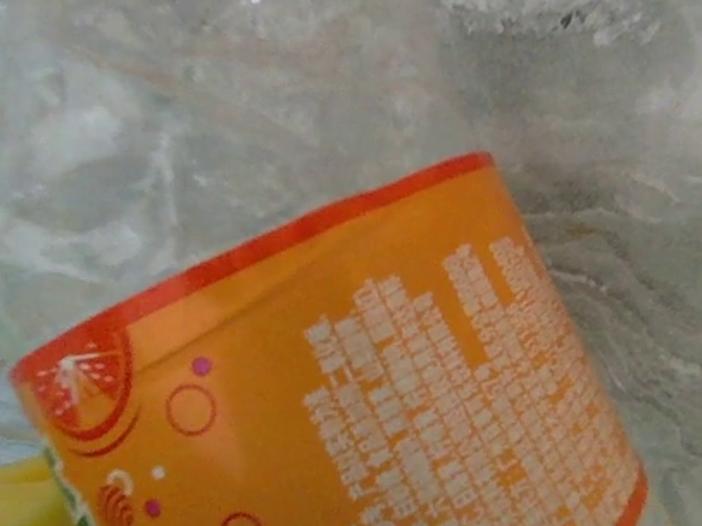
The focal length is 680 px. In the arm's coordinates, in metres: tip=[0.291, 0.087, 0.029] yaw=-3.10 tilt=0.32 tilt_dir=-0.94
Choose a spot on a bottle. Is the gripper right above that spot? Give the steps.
Bottle: pixel (314, 400)
Spot straight below the gripper: (449, 407)
Offset right in the image ≈ -0.004 m
Offset up in the image ≈ 0.025 m
Image right, in the arm's axes = (cos(yaw), sin(yaw)) = (cos(-3.10), sin(-3.10)) = (-0.999, -0.042)
Image up, in the arm's axes = (-sin(yaw), cos(yaw)) = (0.042, -0.999)
Move = offset right × image right + offset up × image up = -0.004 × (-0.999, -0.042) + 0.025 × (0.042, -0.999) = (0.005, -0.025) m
Goal = tip + move = (0.291, 0.087) + (0.005, -0.025) = (0.296, 0.062) m
Length of the move = √(0.005² + (-0.025)²) = 0.025 m
Lined up (within 0.02 m)? 0.025 ≥ 0.02, so no
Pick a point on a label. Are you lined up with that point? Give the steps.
Label: pixel (345, 425)
Spot straight below the gripper: (449, 407)
Offset right in the image ≈ -0.002 m
Offset up in the image ≈ 0.023 m (as if seen from straight overhead; perspective puts the point's pixel below the landing spot)
Image right, in the arm's axes = (cos(yaw), sin(yaw)) = (cos(-3.10), sin(-3.10)) = (-0.999, -0.042)
Image up, in the arm's axes = (-sin(yaw), cos(yaw)) = (0.042, -0.999)
Move = offset right × image right + offset up × image up = -0.002 × (-0.999, -0.042) + 0.023 × (0.042, -0.999) = (0.003, -0.023) m
Goal = tip + move = (0.291, 0.087) + (0.003, -0.023) = (0.294, 0.064) m
Length of the move = √(0.003² + (-0.023)²) = 0.023 m
Lined up (within 0.02 m)? 0.023 ≥ 0.02, so no
